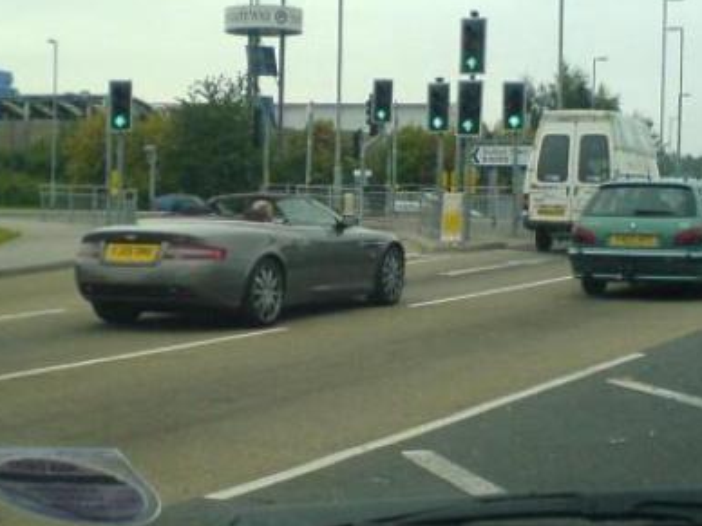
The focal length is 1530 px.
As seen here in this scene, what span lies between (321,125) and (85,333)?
6418cm

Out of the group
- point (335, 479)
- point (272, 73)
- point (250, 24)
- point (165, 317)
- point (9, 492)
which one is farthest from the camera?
point (250, 24)

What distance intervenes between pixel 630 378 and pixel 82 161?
36.5 metres

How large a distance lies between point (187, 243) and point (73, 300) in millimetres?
4022

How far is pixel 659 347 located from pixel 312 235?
367 cm

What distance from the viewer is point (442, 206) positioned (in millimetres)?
34230

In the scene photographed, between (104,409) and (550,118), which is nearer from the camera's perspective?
(104,409)

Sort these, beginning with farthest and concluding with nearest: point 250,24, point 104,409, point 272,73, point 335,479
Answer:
point 250,24, point 272,73, point 104,409, point 335,479

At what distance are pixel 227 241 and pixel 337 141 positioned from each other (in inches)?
1199

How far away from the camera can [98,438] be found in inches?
292

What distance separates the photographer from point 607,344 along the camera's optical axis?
13.0 metres

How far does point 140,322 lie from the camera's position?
14258 millimetres

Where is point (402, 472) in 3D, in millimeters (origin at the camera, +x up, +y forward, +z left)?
(-953, 6989, -234)

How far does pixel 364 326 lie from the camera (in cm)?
1420

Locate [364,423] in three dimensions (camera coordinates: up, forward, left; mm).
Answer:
(-887, 8468, -74)

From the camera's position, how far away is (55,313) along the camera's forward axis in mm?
15181

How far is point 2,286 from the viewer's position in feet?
65.3

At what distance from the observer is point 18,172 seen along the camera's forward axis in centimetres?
1460

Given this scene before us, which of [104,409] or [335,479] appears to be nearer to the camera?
[335,479]

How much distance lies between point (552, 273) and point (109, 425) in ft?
51.6

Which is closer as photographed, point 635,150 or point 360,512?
point 360,512

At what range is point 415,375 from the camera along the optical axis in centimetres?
1076

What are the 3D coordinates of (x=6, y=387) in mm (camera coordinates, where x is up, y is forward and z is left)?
(-749, 9115, 2065)
